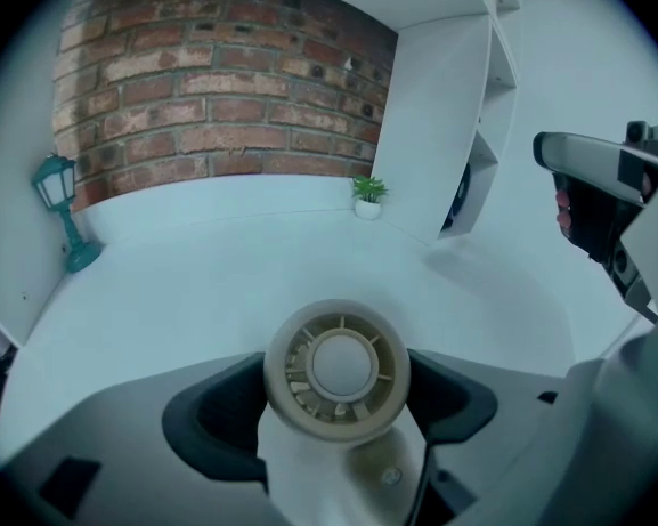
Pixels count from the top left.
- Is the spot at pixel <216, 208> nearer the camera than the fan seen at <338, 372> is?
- no
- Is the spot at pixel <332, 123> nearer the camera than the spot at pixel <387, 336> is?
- no
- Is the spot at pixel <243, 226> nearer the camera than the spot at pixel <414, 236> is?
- yes
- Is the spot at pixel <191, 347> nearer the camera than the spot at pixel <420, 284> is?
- yes
